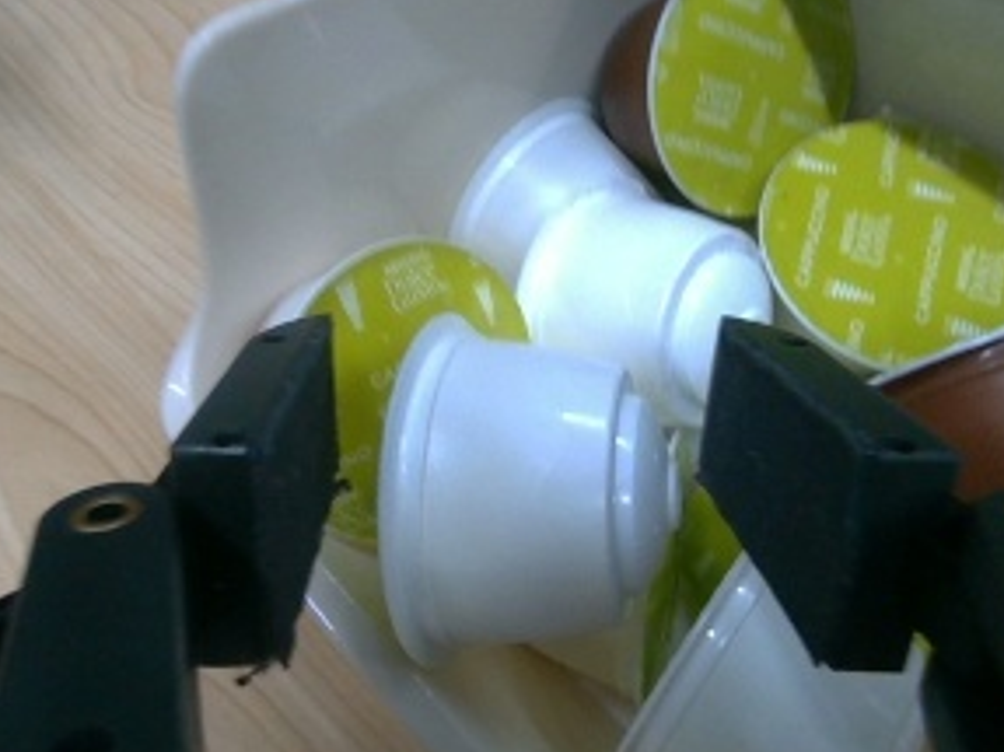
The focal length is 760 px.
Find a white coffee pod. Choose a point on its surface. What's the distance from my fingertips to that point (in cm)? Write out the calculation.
Where the fingertips would meet: at (506, 386), depth ≈ 11.2 cm
White coffee pod: at (526, 473), depth ≈ 9.5 cm
Forward = object depth - fingertip depth = 9.5 - 11.2 = -1.7 cm
Right of the fingertips ≈ 0.1 cm
Down from the fingertips ≈ 1.0 cm
Distance = √(forward² + right² + down²) = √((-1.7)² + 0.1² + 1.0²) = 2.0 cm
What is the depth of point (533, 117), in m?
0.16
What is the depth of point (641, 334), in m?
0.13
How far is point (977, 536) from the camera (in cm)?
6.3
